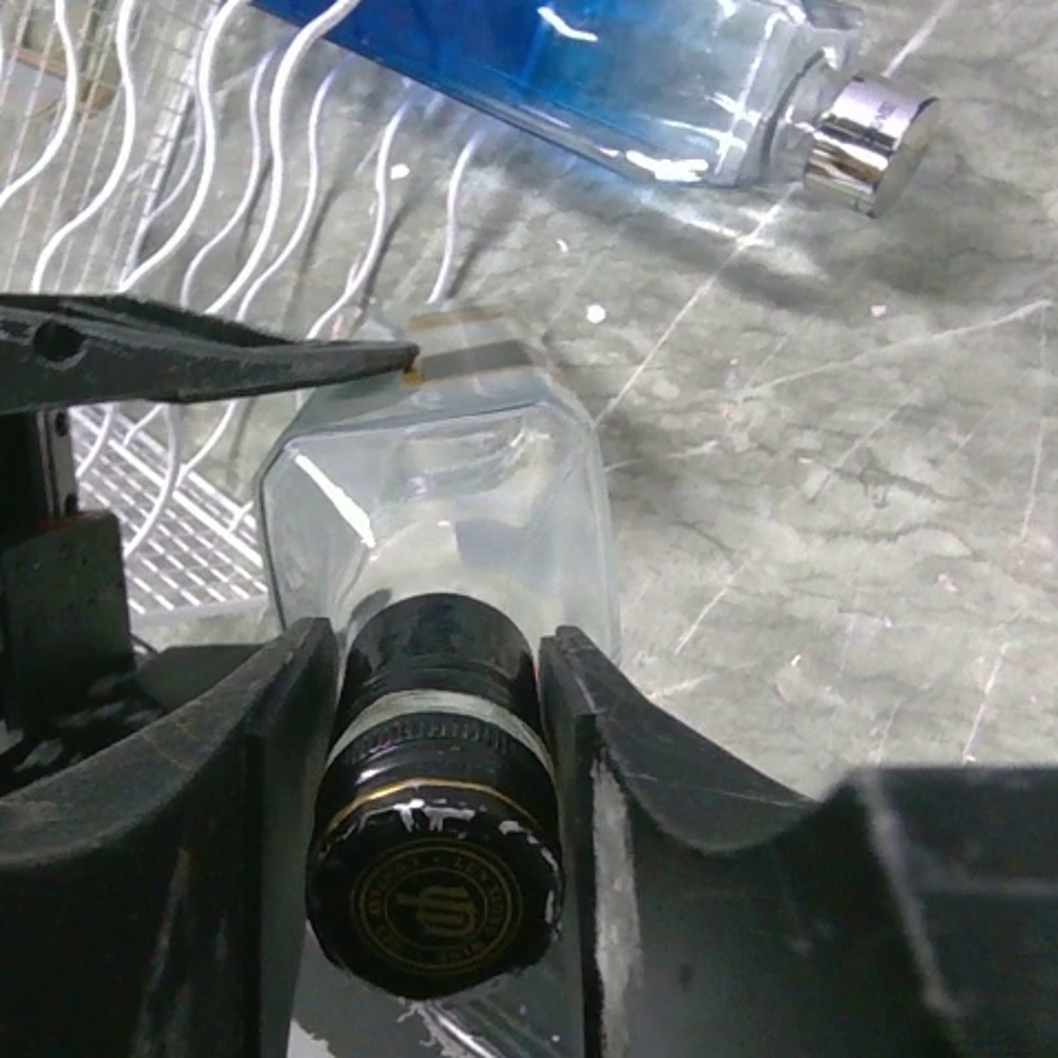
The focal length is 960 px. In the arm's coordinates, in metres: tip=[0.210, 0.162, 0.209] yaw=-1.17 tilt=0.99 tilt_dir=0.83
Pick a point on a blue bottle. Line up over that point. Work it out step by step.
Blue bottle: pixel (629, 71)
Where the gripper would land: (438, 642)
Offset right in the picture: about -0.043 m (measured in the arm's xy plane; from this camera angle, the point appears right of the landing spot)
Offset up in the picture: about 0.168 m
Picture right, in the arm's axes = (cos(yaw), sin(yaw)) = (cos(-1.17), sin(-1.17)) = (0.390, -0.921)
Picture up, in the arm's axes = (-sin(yaw), cos(yaw)) = (0.921, 0.390)
Move = offset right * picture right + offset up * picture up = -0.043 * (0.390, -0.921) + 0.168 * (0.921, 0.390) = (0.138, 0.105) m
Goal = tip + move = (0.210, 0.162) + (0.138, 0.105) = (0.348, 0.267) m
Distance to move = sqrt(0.138^2 + 0.105^2) = 0.173 m
Lined up already (within 0.02 m)? 0.173 >= 0.02, so no
